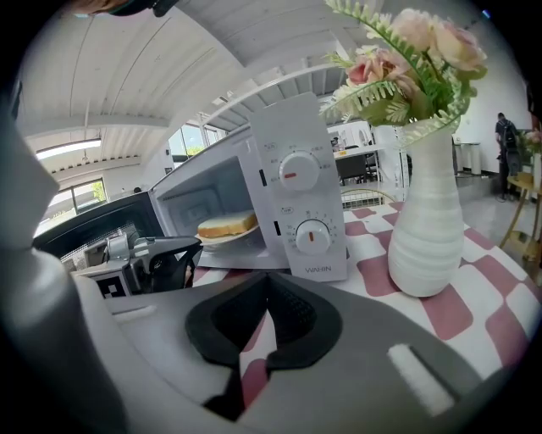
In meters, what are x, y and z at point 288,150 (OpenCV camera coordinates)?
(0.018, -0.062, 0.125)

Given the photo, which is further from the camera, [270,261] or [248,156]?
[270,261]

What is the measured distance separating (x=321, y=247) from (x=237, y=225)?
0.16m

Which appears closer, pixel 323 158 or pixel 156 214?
pixel 323 158

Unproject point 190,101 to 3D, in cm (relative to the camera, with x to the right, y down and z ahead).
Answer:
(-141.0, -192.6, 162.1)

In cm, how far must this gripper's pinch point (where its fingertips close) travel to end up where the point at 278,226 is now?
9.3

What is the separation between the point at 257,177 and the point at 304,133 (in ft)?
0.29

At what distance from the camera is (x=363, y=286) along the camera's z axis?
14.7cm

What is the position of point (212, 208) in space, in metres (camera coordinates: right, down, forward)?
(-0.236, -0.010, 0.496)

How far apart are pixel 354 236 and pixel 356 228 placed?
4.2 cm

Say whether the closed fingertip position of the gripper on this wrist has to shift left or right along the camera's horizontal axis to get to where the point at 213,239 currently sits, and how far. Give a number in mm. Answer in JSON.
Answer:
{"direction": "left", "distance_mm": 107}

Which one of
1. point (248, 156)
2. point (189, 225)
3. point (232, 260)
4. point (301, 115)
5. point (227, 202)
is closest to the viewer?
point (301, 115)

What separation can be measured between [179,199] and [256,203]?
306mm

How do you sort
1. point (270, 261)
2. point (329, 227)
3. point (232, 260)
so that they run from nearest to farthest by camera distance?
point (329, 227)
point (270, 261)
point (232, 260)

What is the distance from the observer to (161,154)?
318.5cm

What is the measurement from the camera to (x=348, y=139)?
3.41m

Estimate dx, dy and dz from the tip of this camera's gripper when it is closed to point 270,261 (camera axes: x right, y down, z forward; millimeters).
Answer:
(6, 38, 113)

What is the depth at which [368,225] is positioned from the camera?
28.7 cm

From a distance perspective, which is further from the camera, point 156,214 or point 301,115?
point 156,214

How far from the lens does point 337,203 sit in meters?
0.13

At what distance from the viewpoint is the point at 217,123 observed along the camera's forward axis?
4.510ft

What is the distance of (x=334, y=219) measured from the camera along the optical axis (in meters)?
0.14

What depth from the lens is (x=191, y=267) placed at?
0.584 feet

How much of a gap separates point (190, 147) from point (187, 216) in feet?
16.93

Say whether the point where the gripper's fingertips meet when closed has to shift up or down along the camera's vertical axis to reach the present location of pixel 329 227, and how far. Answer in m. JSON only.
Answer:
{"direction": "up", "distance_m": 0.033}

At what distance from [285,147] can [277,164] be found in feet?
0.07

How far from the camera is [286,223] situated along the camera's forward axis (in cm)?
15.4
